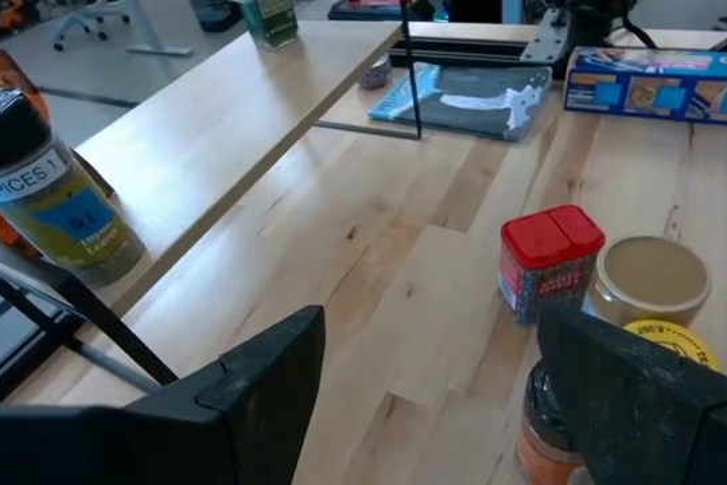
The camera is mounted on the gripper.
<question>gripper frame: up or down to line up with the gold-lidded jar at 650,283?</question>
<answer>down</answer>
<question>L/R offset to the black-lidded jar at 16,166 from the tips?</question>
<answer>18.0 centimetres to the left</answer>
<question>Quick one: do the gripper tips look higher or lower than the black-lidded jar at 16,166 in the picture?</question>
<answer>lower</answer>
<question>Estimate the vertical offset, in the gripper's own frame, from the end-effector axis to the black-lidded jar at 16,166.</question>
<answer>2.2 centimetres up</answer>
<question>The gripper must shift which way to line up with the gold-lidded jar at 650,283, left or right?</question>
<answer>right</answer>
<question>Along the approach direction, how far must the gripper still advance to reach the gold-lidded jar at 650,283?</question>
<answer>12.6 centimetres</answer>
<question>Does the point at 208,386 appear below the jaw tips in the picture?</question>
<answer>yes</answer>
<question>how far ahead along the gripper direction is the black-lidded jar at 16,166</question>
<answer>10.1 centimetres</answer>
